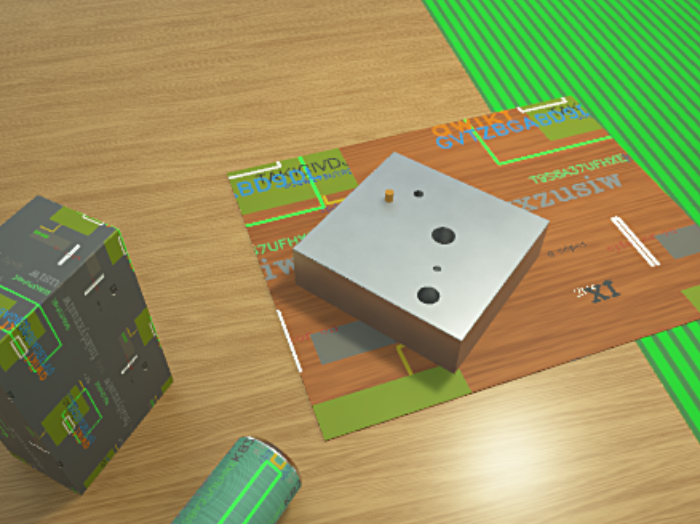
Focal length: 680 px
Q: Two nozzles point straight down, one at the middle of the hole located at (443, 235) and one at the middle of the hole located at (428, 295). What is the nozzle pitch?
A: approximately 67 millimetres
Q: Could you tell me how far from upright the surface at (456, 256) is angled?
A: approximately 90°
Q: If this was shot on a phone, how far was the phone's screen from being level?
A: approximately 42°
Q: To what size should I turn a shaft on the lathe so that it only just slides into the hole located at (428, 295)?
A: approximately 18 millimetres
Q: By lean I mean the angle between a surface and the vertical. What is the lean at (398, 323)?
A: approximately 0°
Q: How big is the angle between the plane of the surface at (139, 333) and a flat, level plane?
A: approximately 90°
